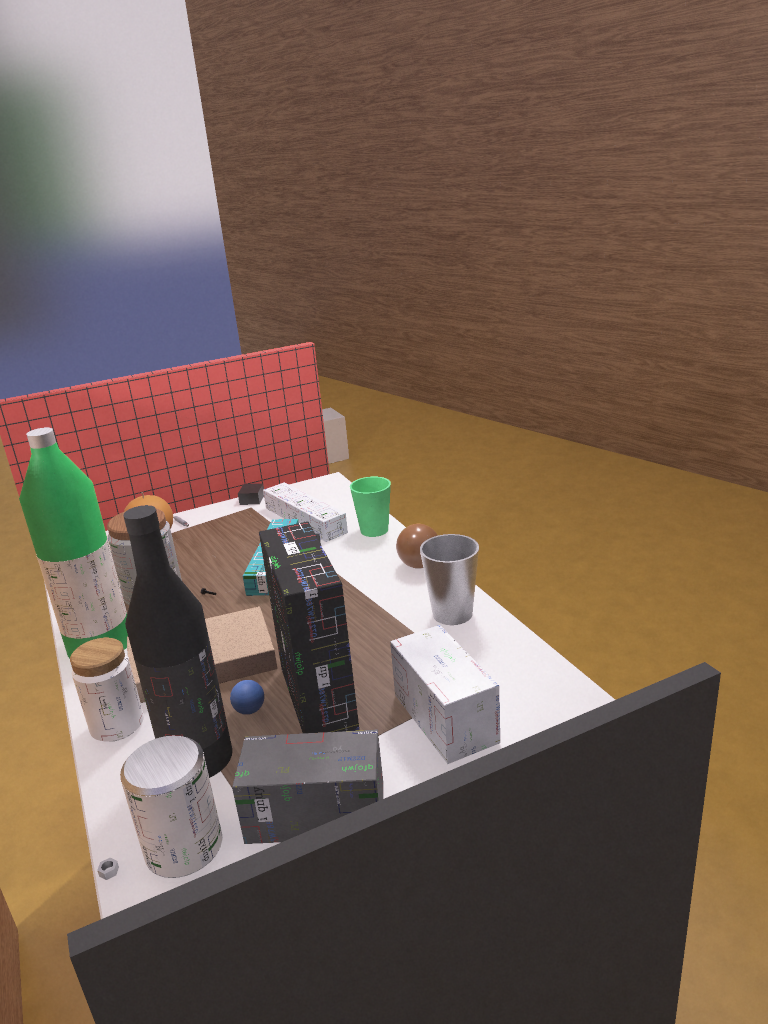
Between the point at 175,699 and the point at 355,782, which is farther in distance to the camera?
the point at 175,699

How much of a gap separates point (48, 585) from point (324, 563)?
0.409 m

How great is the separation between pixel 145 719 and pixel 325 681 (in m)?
0.253

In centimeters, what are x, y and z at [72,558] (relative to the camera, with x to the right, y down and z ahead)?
(-38.9, 5.8, 97.8)

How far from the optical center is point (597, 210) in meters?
3.386

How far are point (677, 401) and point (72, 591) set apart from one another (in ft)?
9.821

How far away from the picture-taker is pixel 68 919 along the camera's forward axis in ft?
5.476

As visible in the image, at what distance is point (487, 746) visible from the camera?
839 mm

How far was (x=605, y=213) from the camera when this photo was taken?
3362mm

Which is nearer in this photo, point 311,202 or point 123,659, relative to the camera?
point 123,659

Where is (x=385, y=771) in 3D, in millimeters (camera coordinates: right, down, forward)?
(2, 273, 824)

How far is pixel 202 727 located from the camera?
2.649ft

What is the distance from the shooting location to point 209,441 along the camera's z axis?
153.1 centimetres

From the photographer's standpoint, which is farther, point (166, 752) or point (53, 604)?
point (53, 604)

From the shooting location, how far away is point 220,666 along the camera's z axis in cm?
97.0

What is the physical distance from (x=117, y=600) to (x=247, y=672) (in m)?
0.210

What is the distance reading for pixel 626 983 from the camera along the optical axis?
88.6 centimetres
